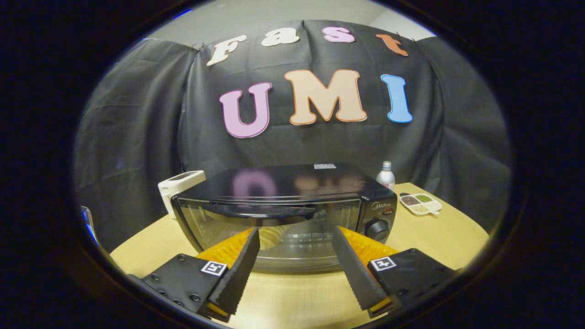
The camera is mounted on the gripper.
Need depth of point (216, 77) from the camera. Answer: 64.0 cm
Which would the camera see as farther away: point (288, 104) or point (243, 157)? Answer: Point (243, 157)
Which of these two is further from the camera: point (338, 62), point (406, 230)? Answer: Point (338, 62)
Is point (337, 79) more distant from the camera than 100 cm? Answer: No
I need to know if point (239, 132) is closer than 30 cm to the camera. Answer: No
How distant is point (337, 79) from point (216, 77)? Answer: 69.7 cm
